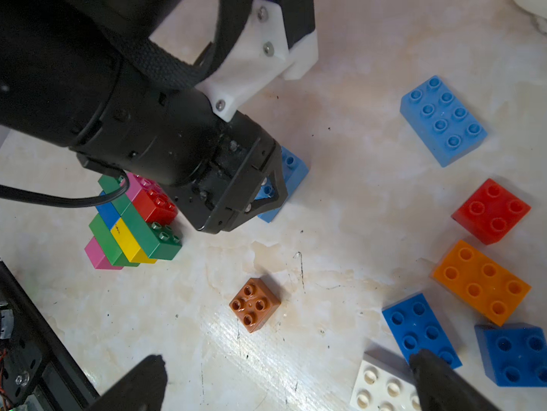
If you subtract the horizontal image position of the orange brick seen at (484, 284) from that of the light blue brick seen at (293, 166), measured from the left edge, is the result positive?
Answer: no
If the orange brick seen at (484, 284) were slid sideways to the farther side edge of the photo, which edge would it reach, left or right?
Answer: left
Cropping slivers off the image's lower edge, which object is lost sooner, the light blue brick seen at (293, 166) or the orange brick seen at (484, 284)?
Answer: the orange brick
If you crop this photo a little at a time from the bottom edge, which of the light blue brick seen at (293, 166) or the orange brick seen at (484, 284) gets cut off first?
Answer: the orange brick
